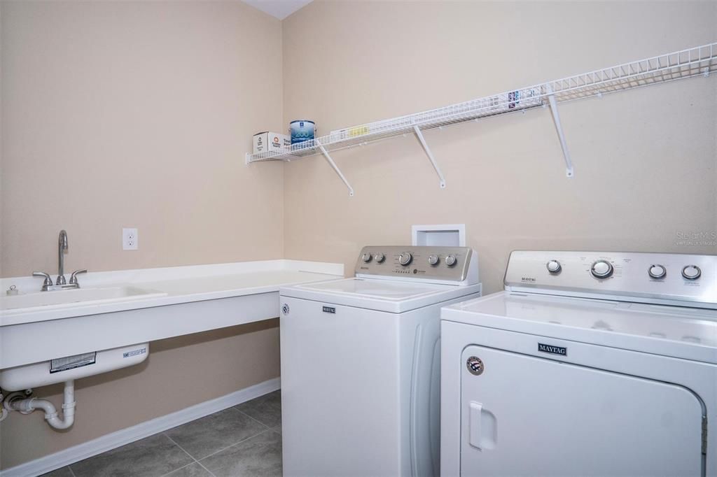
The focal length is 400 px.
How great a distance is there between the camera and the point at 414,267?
1753mm

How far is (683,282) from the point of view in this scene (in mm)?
1157

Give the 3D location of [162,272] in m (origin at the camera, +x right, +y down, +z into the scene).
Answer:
(-1.08, 0.19, 2.19)

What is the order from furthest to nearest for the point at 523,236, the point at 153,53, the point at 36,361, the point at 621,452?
1. the point at 153,53
2. the point at 523,236
3. the point at 36,361
4. the point at 621,452

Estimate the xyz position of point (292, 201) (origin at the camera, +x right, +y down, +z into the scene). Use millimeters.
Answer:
(-455, -253, 2736)

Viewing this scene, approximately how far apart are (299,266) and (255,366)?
2.36 ft

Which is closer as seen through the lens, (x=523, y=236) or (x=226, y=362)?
(x=523, y=236)

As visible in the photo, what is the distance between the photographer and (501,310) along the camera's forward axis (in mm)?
1174

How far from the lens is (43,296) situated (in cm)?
168

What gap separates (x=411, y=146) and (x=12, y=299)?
1.86 meters

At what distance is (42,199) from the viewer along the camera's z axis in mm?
1812

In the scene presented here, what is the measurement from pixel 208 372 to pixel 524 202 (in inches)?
79.2

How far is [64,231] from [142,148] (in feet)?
1.92

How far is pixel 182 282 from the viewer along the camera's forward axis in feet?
6.85

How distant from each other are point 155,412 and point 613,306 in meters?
2.27

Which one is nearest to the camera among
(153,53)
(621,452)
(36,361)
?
(621,452)

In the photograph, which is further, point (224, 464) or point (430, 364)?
point (224, 464)

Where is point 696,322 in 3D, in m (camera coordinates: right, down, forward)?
(0.86, 0.21, 1.01)

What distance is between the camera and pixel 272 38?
275cm

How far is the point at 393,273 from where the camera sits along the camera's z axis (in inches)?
71.6

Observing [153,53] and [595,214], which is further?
[153,53]

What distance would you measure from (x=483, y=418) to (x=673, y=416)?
0.44 m

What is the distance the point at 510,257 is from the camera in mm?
1538
